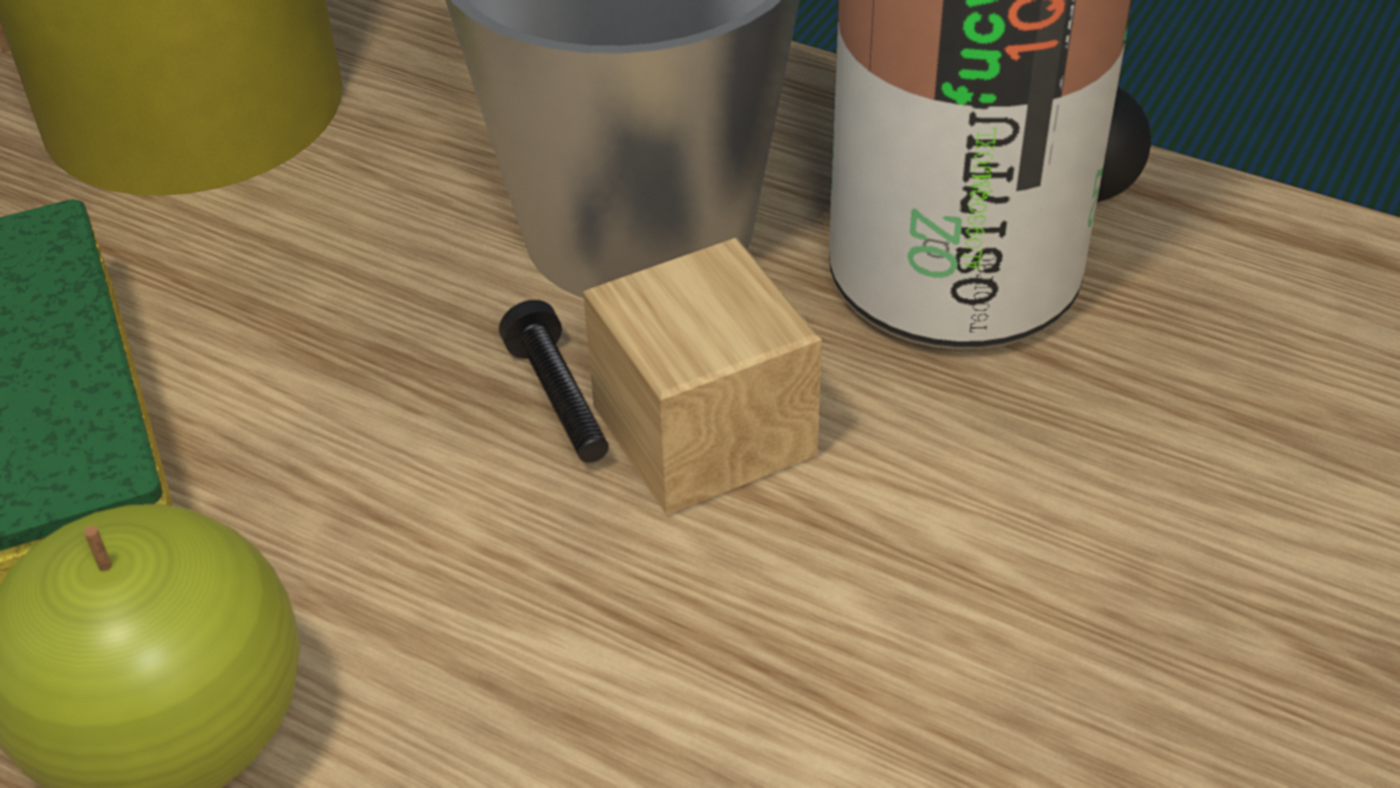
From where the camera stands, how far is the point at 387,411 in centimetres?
43.3

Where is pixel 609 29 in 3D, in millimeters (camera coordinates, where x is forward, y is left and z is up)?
(474, 24, 98)

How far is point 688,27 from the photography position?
471 mm

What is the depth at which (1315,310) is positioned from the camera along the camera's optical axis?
45.1 cm

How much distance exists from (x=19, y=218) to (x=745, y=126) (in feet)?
0.597

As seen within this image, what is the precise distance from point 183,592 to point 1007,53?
0.661 feet

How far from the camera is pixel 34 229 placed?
1.425 ft

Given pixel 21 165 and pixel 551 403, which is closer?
pixel 551 403

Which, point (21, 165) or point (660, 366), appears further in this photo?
point (21, 165)

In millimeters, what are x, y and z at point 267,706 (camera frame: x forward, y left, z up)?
(337, 83, -60)

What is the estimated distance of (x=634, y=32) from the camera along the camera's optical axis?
475mm

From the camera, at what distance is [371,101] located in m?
0.525

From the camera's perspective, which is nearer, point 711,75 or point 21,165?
point 711,75

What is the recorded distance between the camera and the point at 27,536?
14.47 inches

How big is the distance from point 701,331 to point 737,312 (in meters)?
0.010

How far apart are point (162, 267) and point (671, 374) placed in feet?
0.551

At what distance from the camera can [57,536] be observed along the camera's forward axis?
33.8cm
